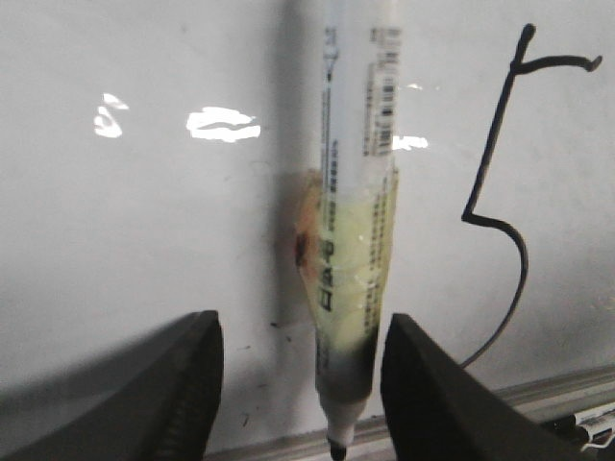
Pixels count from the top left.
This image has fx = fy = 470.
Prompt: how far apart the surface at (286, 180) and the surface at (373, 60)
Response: about 41 mm

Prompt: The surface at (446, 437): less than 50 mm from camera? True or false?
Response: false

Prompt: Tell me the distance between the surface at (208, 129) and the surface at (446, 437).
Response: about 79 mm

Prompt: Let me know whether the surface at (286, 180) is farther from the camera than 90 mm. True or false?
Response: true

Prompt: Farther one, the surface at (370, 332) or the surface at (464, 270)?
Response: the surface at (464, 270)

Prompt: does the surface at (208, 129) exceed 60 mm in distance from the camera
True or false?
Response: true

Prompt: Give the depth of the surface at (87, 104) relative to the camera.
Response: about 98 mm

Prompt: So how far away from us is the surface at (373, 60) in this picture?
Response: about 93 mm

